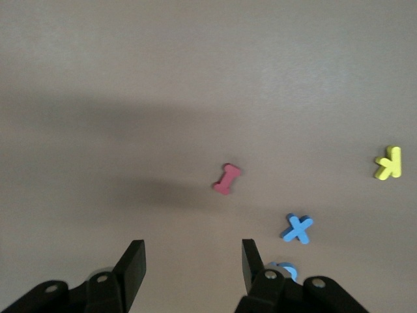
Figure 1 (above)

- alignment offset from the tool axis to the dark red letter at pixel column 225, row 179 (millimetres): 28 to the right; 27 up
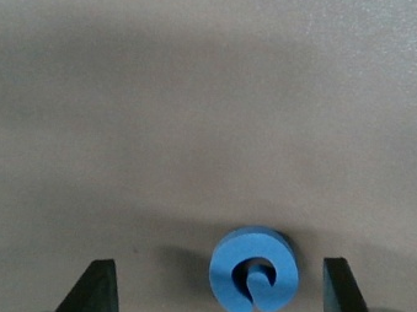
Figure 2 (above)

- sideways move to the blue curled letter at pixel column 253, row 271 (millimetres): 12 to the right
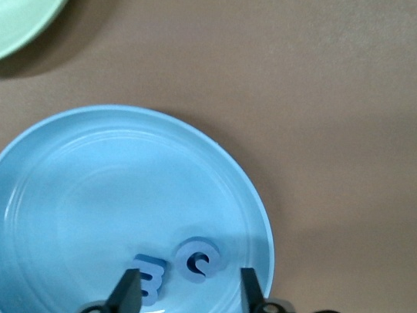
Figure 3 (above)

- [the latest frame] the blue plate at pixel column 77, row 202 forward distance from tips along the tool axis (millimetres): 48
